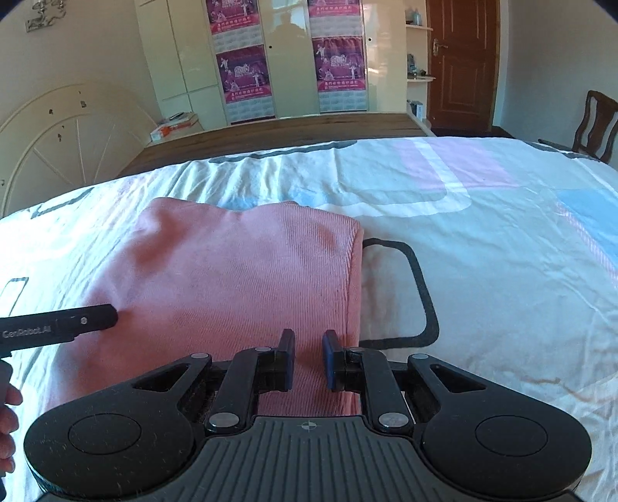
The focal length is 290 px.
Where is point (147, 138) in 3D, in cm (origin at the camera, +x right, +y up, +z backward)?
(-129.6, 103.8, -187.8)

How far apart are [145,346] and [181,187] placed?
12.43 inches

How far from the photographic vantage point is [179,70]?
181.9cm

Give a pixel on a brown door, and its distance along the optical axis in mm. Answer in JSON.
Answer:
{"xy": [459, 65], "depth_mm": 2097}

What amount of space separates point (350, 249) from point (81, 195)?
63.6cm

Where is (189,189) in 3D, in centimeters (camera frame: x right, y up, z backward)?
(-17.8, 11.6, -39.1)

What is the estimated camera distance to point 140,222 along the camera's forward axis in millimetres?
280

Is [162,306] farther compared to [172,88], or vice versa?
[172,88]

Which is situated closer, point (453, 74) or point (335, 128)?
point (335, 128)

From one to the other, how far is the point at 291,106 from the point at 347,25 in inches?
33.76

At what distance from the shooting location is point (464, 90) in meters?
2.290

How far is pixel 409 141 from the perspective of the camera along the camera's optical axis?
16.59 inches

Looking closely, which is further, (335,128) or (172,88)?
(172,88)

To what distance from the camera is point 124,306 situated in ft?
0.634

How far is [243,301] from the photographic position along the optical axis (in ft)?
0.660

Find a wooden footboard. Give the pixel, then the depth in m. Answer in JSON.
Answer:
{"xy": [270, 135], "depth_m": 1.545}

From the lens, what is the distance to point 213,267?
9.05 inches

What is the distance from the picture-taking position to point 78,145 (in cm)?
114.7

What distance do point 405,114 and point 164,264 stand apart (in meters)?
1.918
